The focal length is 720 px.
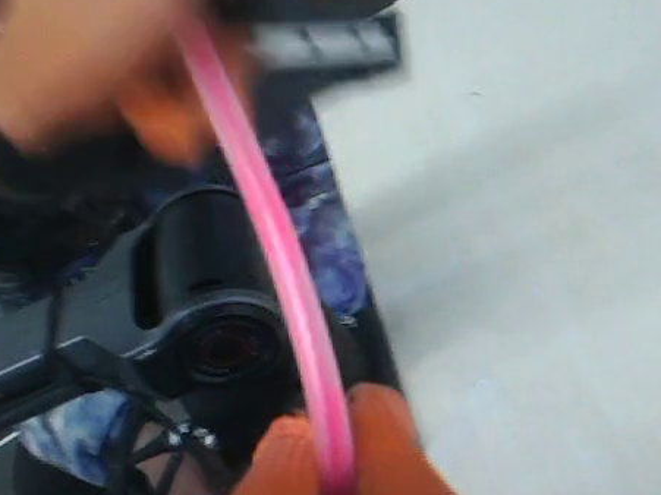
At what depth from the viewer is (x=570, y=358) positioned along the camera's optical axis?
1.351ft

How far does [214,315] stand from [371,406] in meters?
0.230

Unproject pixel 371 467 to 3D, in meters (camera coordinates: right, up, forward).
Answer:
(0.005, -0.028, 0.090)

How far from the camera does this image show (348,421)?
96 mm

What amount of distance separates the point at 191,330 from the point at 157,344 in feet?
0.062

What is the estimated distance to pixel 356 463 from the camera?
92 millimetres

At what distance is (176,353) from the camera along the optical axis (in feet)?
1.123

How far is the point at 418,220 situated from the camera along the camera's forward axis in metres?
0.540

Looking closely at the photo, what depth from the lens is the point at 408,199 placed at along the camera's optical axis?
0.559 meters

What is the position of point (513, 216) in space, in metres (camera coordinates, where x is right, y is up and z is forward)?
(0.126, 0.022, 0.499)

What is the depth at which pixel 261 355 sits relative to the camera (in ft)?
1.170

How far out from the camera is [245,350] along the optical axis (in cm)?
35.2

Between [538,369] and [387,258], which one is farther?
[387,258]

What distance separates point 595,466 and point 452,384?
0.315 feet

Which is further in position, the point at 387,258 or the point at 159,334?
the point at 387,258

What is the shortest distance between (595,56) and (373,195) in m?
0.201

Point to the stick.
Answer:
[282,257]

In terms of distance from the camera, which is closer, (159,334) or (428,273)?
(159,334)
